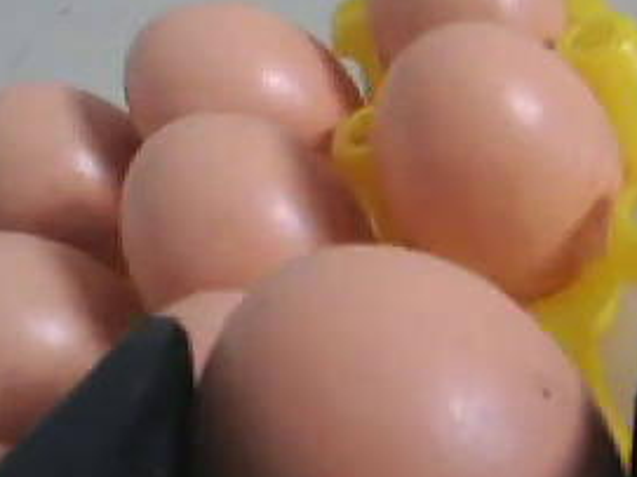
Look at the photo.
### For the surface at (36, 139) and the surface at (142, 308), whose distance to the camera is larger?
The surface at (36, 139).

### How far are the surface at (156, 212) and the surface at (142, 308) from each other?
25 millimetres.

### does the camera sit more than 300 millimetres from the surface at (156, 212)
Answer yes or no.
No.

